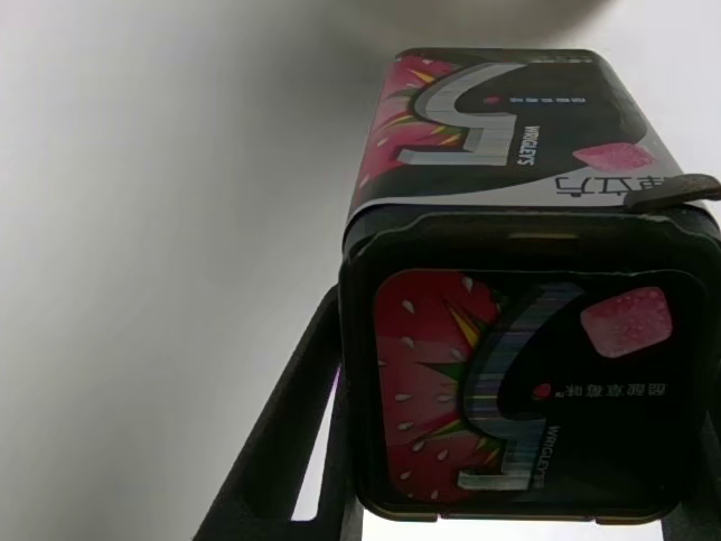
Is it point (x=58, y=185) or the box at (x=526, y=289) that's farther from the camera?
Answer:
point (x=58, y=185)
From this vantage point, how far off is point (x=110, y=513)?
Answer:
286 mm
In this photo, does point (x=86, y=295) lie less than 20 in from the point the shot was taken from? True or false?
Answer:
true
